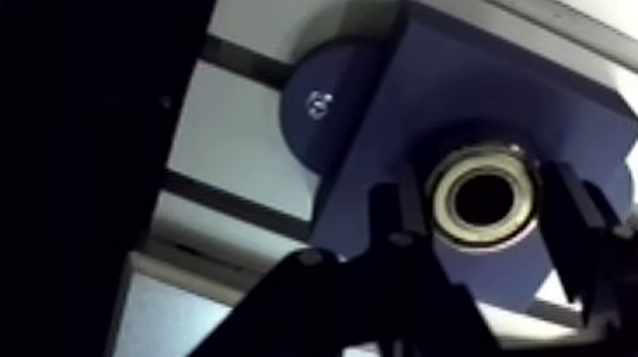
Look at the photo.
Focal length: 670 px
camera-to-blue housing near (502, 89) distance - 171 mm.
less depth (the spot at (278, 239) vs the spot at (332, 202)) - The spot at (332, 202).
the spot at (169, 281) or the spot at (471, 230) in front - The spot at (471, 230).
